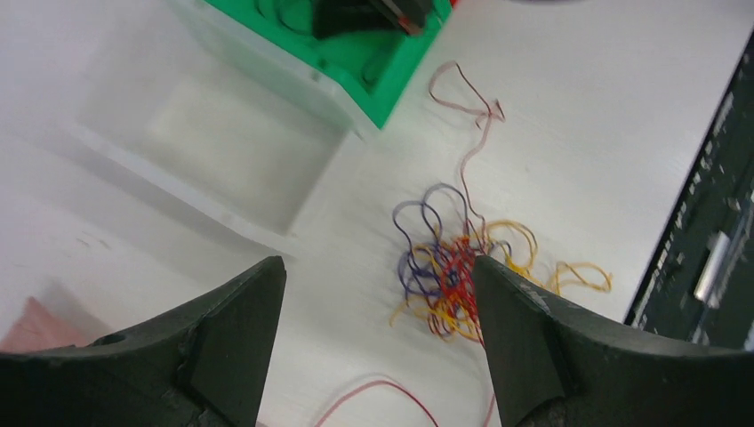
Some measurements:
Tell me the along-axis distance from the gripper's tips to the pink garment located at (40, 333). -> 30 mm
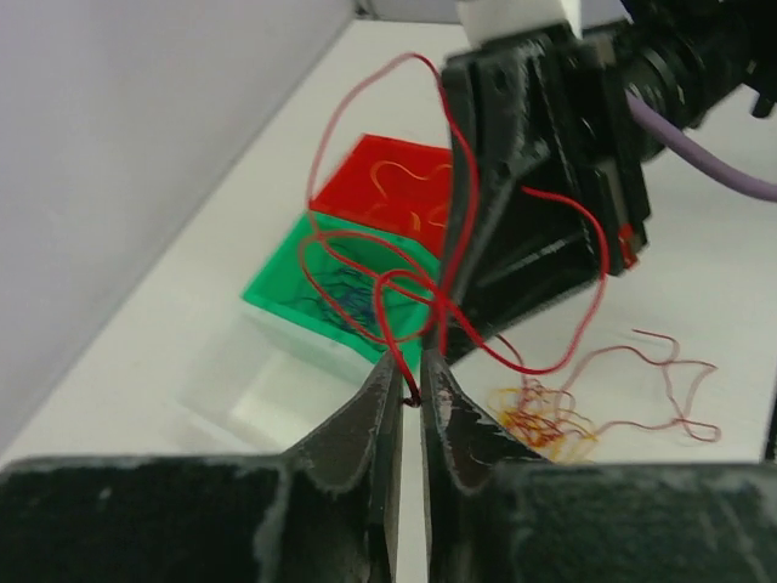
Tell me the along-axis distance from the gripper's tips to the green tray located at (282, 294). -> 269 mm
